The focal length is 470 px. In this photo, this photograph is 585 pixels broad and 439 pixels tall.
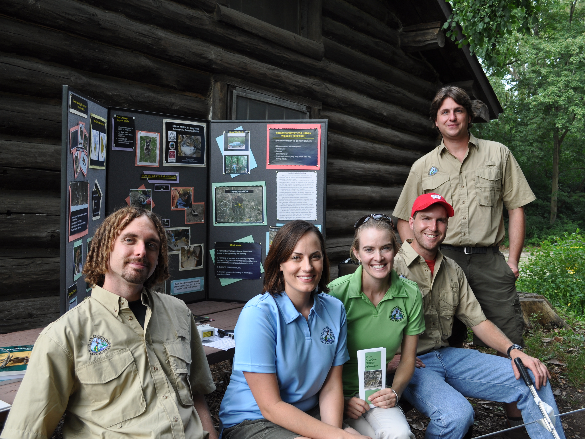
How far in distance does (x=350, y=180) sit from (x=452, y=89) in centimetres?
326

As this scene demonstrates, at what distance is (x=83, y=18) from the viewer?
3524 mm

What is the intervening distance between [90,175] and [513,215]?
2.93 meters

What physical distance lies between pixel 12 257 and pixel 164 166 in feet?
3.95

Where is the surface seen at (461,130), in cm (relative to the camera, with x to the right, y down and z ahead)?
(122, -64, 335)

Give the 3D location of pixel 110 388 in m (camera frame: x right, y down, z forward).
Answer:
(-0.65, 0.60, 1.69)

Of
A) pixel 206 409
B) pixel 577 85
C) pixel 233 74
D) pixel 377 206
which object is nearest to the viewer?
pixel 206 409

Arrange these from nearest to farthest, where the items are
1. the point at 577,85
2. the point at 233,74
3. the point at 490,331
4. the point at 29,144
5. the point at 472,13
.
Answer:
the point at 490,331 → the point at 29,144 → the point at 233,74 → the point at 472,13 → the point at 577,85

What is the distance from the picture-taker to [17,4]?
3198 millimetres

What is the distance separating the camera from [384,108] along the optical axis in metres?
6.89

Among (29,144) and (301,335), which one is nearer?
(301,335)

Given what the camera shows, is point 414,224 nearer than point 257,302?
No

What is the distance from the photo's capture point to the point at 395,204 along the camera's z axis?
711 centimetres

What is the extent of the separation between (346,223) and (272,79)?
2222 mm

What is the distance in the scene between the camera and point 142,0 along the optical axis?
12.7 feet

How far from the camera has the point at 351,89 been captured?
629 cm

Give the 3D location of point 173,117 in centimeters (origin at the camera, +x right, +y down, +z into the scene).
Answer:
(-87, -75, 347)

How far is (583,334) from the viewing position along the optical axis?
5.65 metres

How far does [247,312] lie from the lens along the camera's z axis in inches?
79.7

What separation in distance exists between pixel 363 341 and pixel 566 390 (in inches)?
115

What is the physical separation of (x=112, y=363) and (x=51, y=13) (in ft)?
9.08

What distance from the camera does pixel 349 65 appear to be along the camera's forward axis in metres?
6.19

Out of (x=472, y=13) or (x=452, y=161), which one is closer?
(x=452, y=161)
